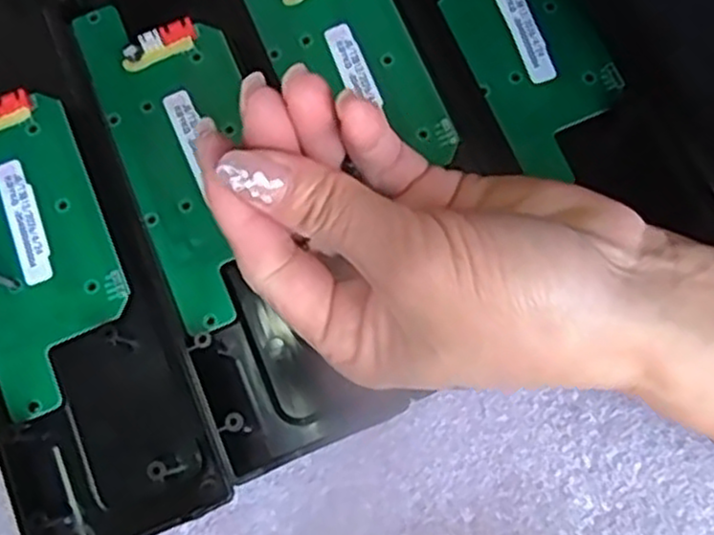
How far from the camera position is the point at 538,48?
292 mm

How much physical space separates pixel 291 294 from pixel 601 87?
0.160 meters

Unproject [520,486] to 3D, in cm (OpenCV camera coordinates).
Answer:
(5.9, 7.9, 27.3)

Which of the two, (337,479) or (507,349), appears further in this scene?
(337,479)

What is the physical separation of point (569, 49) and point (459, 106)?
50mm

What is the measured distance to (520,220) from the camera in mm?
189

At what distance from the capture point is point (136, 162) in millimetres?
286

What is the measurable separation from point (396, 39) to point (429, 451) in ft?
0.522

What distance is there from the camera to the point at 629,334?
0.606 feet

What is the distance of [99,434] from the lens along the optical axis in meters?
0.278

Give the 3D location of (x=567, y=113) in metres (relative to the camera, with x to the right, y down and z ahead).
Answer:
(0.081, -0.060, 0.286)

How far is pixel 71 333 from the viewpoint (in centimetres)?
27.4

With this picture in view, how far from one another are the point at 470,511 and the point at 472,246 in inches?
5.08

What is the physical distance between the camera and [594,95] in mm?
288

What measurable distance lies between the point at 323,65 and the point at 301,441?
14.5 centimetres

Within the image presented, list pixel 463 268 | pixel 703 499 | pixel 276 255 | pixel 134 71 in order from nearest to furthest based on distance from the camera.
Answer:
pixel 463 268 < pixel 276 255 < pixel 703 499 < pixel 134 71

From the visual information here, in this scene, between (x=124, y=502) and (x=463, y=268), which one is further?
(x=124, y=502)

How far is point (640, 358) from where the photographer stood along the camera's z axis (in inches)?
7.37

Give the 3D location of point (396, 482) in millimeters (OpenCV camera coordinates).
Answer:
(14, 78, 274)

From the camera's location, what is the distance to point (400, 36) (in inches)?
11.57

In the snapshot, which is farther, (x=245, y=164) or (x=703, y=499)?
(x=703, y=499)

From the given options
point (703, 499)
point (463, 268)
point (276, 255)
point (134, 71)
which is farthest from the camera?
point (134, 71)

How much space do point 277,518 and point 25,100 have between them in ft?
0.602
